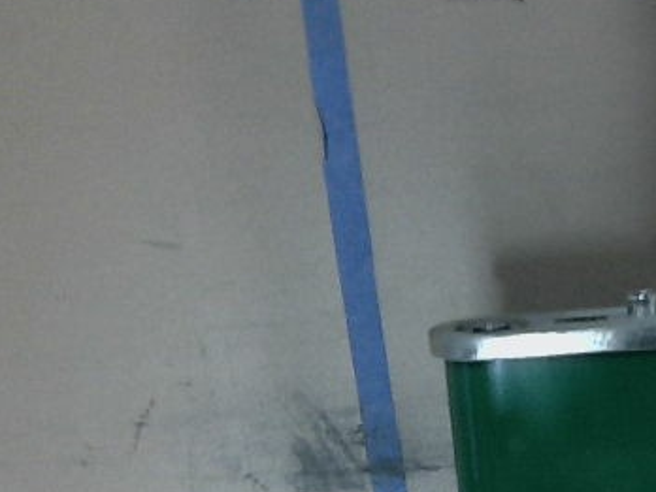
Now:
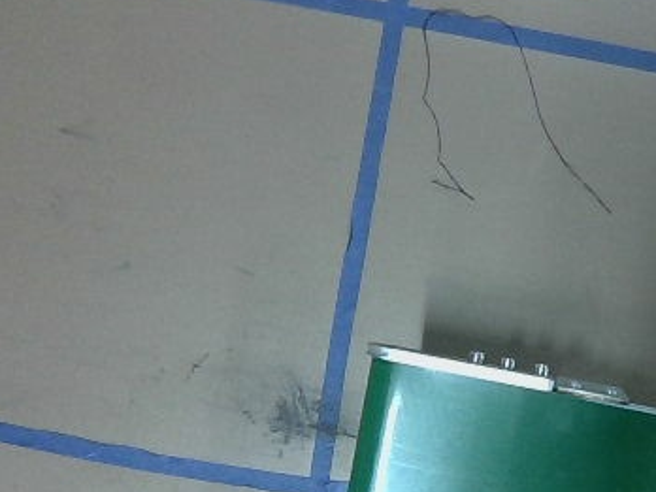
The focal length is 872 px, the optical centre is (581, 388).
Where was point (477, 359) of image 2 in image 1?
[645, 305]
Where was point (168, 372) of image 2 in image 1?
[100, 446]
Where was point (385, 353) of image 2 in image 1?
[475, 346]
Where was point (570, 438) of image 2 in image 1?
out of view
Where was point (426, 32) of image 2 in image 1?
out of view
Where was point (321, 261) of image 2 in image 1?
[287, 189]
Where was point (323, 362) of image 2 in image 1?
[346, 363]
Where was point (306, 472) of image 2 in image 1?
out of view
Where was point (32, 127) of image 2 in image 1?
out of view
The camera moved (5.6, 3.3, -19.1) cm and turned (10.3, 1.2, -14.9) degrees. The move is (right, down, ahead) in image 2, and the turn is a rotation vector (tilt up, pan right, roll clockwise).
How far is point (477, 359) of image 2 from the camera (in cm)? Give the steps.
Same point in image 1: (645, 305)
Lens distortion: small
Without the rotation = (645, 305) rotated by (-10.3, -1.2, 14.9) degrees = (626, 477)
Parallax in x = 626 - 477 = 149 px
Pixels from centre = 626 - 581 = 45 px
Depth = (focal length * move right - pixels from centre * move ahead) / parallax = (872 * 5.6 - 45 * (-19.1)) / 149 = (4883.2 - (-859.5)) / 149 = 5742.7 / 149 = 38.5 cm
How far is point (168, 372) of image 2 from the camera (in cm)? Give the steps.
Same point in image 1: (100, 446)
Lens distortion: small
Without the rotation = (100, 446) rotated by (-10.3, -1.2, 14.9) degrees = (49, 473)
Parallax in x = 49 - 168 = -119 px
Pixels from centre = 49 - 581 = -532 px
Depth = (focal length * move right - pixels from centre * move ahead) / parallax = (872 * 5.6 - (-532) * (-19.1)) / (-119) = (4883.2 - 10161.2) / (-119) = -5278 / (-119) = 44.4 cm
